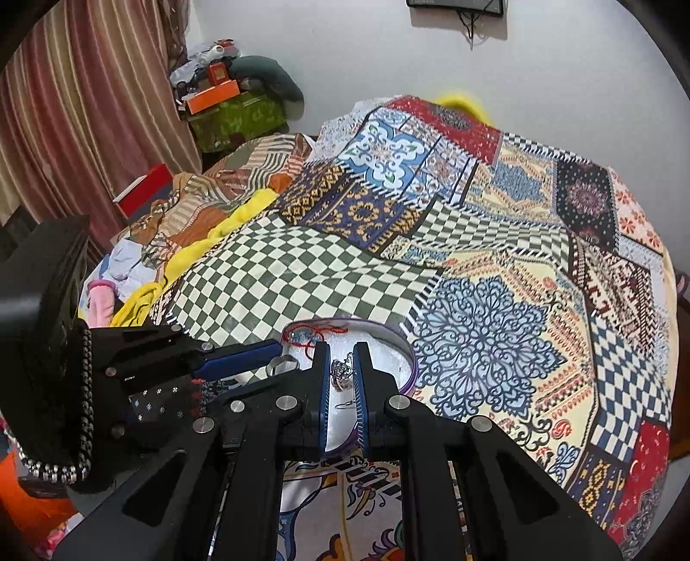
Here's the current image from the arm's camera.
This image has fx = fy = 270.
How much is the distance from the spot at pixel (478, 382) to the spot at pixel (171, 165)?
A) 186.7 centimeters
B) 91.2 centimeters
A) 186.7 centimeters
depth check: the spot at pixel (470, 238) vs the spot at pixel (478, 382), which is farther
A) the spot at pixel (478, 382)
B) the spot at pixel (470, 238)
B) the spot at pixel (470, 238)
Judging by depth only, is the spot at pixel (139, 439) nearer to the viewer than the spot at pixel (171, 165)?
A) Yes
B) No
A) Yes
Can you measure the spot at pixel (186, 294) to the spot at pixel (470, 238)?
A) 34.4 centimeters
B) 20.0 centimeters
A) 34.4 centimeters
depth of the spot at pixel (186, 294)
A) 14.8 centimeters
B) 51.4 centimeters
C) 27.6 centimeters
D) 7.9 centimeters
C) 27.6 centimeters
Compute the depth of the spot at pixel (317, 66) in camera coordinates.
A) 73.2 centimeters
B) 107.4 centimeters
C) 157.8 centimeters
B) 107.4 centimeters
